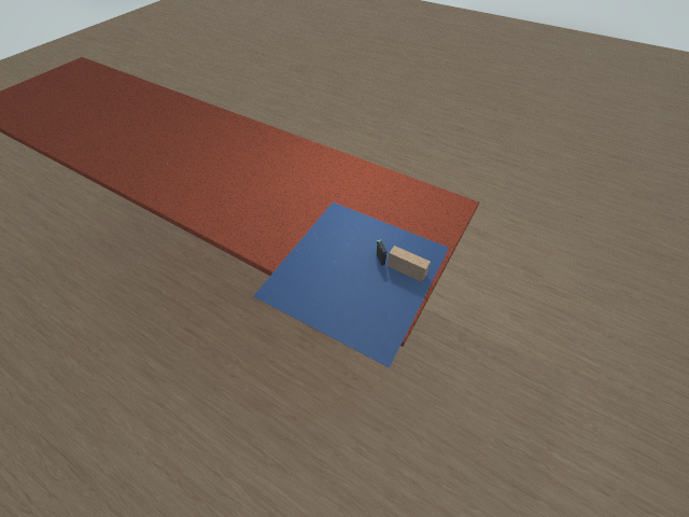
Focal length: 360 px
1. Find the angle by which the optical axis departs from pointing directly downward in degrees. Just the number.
38
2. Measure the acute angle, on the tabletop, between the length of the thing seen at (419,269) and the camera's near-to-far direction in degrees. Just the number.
59
